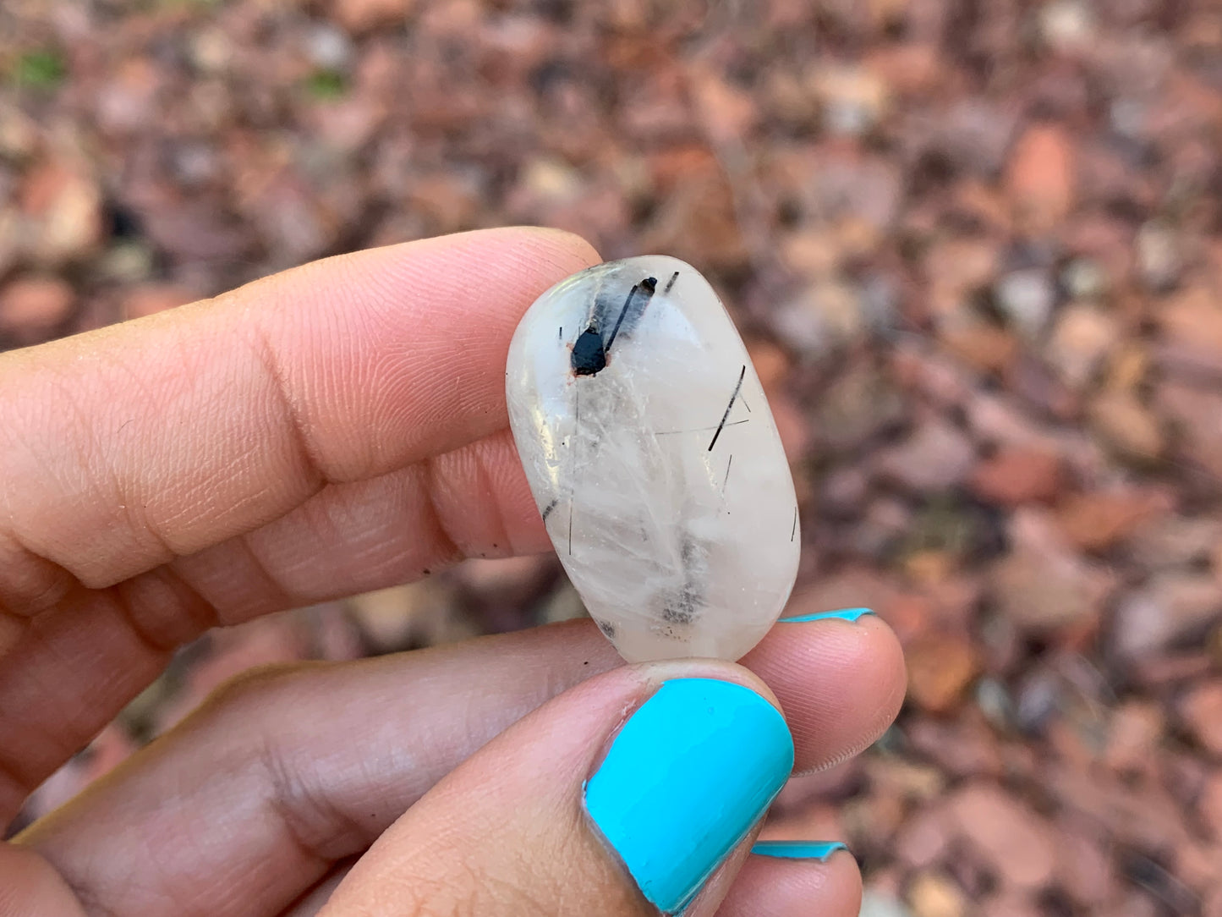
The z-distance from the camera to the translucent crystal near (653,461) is 12 cm.
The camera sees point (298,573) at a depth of 15 cm.
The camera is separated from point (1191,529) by 17 cm.
